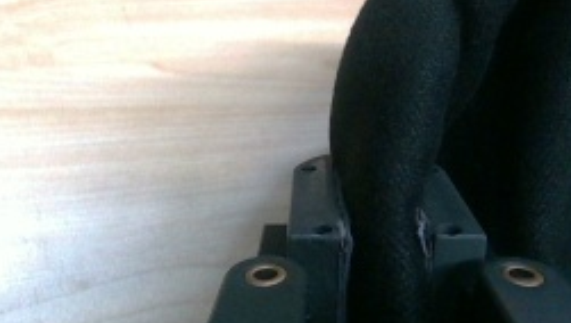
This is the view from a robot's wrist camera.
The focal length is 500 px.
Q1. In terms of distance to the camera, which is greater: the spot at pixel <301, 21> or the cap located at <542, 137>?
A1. spot at pixel <301, 21>

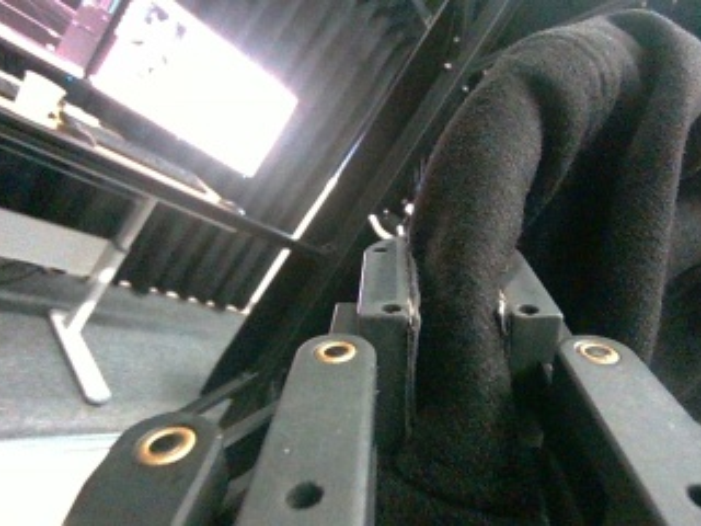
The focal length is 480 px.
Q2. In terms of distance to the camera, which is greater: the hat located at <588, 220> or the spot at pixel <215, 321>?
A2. spot at pixel <215, 321>

